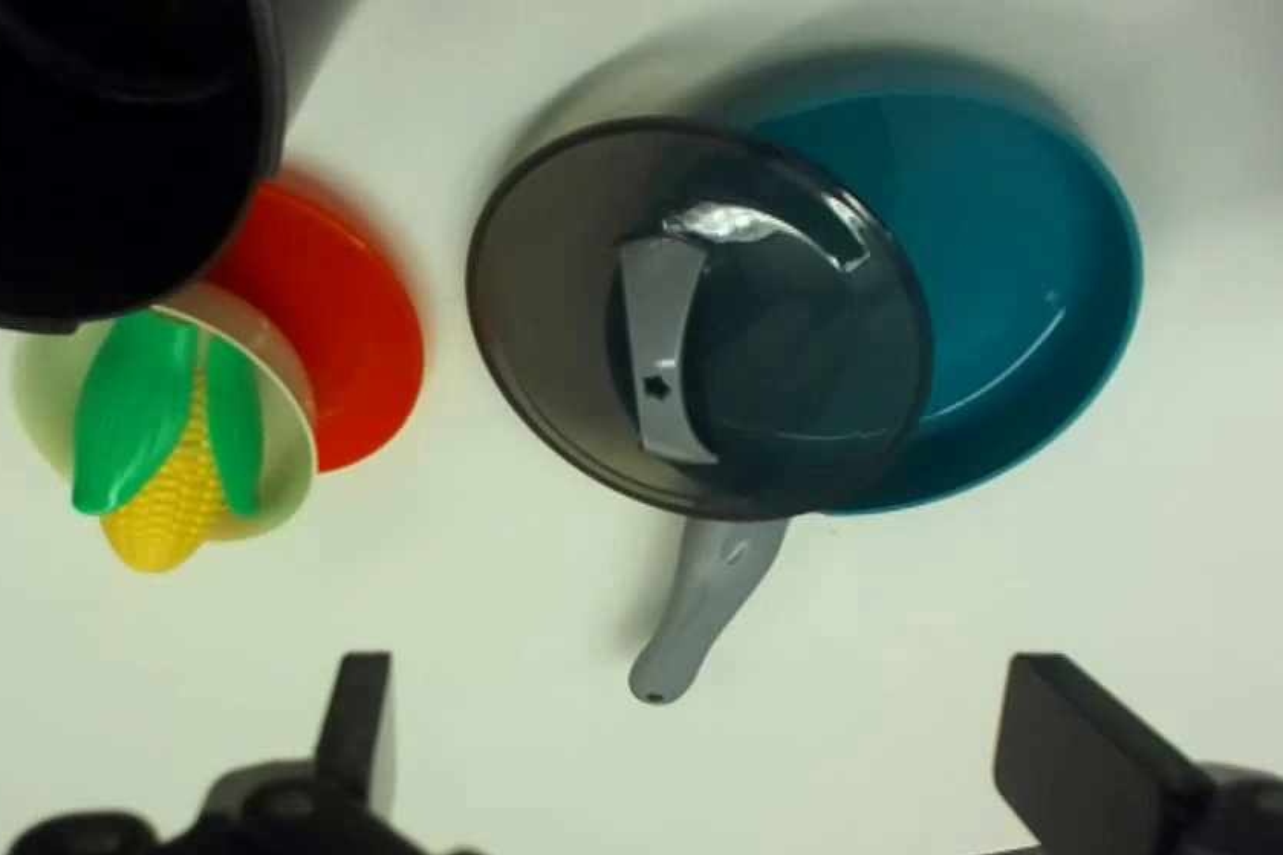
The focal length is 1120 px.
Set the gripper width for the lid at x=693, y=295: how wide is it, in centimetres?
Best guess: 11.5 centimetres.
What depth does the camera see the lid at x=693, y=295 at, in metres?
Depth: 0.256 metres.
